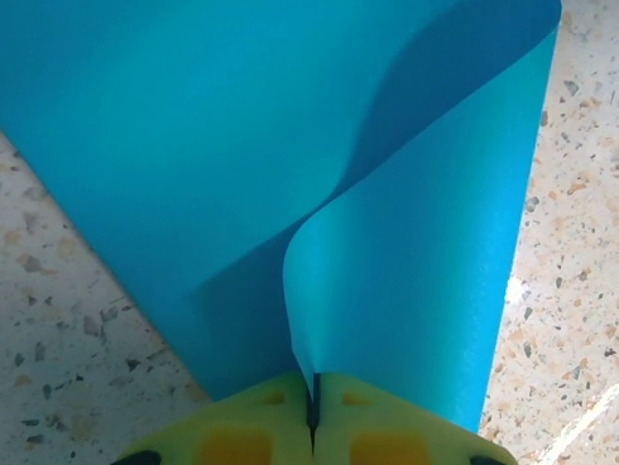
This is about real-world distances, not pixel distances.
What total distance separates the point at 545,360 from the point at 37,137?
110mm

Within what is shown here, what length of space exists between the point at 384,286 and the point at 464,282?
0.63 inches

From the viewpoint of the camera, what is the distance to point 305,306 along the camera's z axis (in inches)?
3.59

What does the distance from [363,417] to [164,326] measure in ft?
0.12

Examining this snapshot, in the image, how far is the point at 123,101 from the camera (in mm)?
82

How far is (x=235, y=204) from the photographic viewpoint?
0.09 meters

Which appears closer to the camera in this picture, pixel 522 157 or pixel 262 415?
pixel 262 415

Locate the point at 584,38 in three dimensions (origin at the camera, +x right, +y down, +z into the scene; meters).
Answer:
(0.059, -0.042, 0.104)

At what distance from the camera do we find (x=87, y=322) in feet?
0.28

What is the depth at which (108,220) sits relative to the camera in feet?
0.27

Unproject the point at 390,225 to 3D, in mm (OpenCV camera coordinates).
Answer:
(15, -1, 92)

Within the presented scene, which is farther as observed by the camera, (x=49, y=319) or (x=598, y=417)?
(x=598, y=417)

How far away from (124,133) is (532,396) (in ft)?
0.33

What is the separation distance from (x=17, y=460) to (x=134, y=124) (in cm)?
6.1

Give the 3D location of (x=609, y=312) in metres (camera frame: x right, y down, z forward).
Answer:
(0.069, 0.018, 0.112)

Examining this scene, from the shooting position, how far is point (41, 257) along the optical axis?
0.269ft

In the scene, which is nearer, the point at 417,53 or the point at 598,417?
the point at 417,53

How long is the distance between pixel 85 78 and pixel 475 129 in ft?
0.23

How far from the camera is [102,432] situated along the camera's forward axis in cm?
8.7

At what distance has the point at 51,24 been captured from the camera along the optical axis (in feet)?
0.26

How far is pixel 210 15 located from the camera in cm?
8.4

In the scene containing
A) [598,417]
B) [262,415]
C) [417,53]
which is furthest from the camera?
[598,417]

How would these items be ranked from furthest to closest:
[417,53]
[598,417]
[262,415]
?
[598,417] → [417,53] → [262,415]
